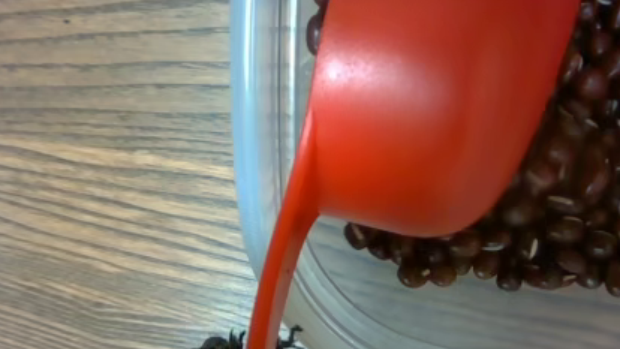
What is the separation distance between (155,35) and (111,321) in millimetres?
126

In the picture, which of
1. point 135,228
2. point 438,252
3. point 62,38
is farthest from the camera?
point 135,228

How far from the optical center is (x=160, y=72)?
0.523ft

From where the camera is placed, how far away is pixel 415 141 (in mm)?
90

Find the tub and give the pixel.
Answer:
(273, 144)

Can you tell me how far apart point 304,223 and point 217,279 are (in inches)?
4.11

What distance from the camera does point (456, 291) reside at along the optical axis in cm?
16.4

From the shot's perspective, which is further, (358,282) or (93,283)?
(93,283)

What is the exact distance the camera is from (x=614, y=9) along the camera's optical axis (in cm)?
11.0

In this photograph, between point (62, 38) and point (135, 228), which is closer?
point (62, 38)

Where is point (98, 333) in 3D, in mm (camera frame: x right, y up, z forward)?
(-96, -72, 208)

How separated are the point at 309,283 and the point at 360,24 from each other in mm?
106

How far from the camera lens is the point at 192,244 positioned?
0.181 meters

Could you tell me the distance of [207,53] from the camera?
0.154 m

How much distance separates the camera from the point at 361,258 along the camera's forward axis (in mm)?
167

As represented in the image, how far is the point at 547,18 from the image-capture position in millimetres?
93

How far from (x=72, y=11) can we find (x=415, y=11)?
0.124 meters

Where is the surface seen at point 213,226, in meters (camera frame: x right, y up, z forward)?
(-0.036, -0.019, 0.176)

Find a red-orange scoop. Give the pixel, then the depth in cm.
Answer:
(438, 86), 8.8 cm
